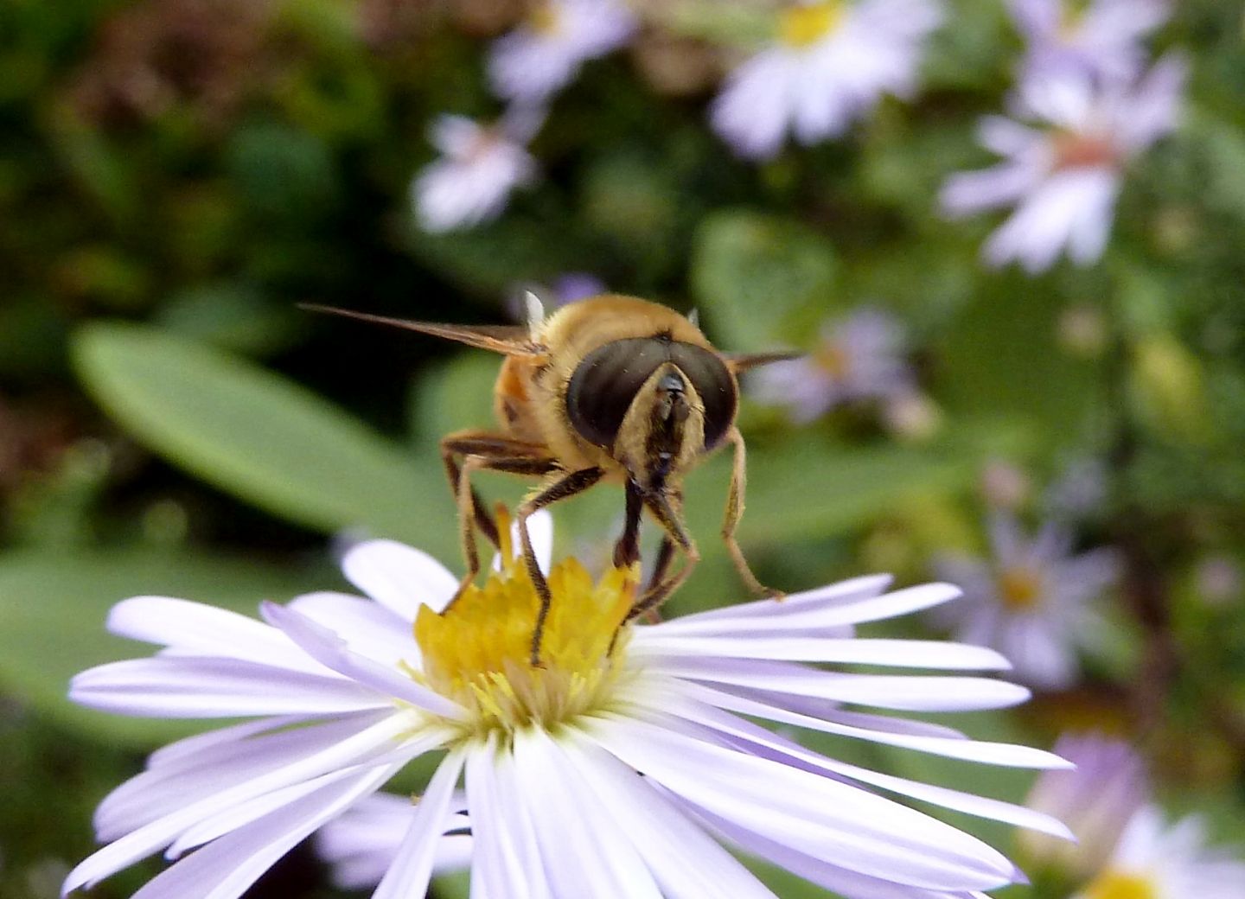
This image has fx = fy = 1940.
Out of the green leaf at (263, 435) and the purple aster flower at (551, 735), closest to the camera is the purple aster flower.
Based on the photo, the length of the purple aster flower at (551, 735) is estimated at 1 inch.
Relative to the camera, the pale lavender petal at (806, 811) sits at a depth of 2 inches.
